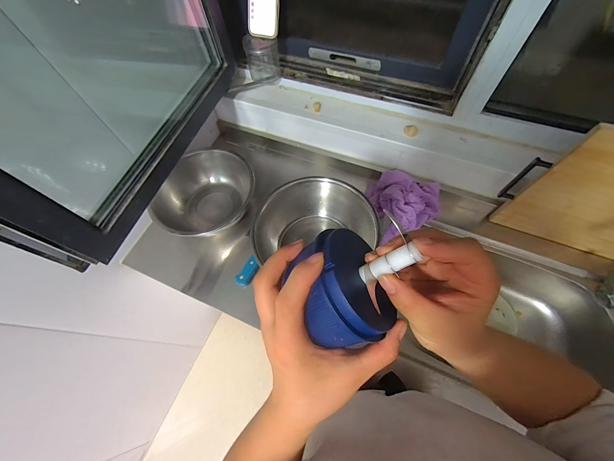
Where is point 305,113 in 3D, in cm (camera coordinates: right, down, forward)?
(-0.3, -31.3, 68.8)

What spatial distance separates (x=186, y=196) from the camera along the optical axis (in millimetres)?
695

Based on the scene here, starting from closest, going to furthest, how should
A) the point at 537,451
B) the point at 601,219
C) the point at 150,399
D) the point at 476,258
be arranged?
the point at 476,258
the point at 537,451
the point at 601,219
the point at 150,399

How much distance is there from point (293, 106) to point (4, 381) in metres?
1.195

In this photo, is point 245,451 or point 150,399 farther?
point 150,399

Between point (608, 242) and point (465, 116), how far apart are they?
16.33 inches

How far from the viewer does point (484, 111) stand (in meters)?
0.567

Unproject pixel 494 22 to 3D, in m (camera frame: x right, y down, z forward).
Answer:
(0.334, -0.369, 0.458)

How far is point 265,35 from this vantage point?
0.623m

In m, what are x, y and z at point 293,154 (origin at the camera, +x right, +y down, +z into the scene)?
(-0.042, -0.237, 0.799)

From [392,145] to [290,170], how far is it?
1.101ft

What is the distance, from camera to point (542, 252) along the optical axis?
0.650m

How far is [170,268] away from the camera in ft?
2.225

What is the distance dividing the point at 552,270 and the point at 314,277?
753 mm

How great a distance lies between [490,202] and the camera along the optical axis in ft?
2.101

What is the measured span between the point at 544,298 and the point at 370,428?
710 millimetres

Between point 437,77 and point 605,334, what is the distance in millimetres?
763

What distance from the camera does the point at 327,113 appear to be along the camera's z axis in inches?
27.00

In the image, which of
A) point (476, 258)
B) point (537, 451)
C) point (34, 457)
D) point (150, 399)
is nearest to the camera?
point (476, 258)

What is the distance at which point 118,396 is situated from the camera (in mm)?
1186

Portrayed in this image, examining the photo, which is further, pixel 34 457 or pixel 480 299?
pixel 34 457

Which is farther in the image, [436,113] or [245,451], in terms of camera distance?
[436,113]

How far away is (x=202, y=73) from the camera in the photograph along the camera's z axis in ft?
2.119
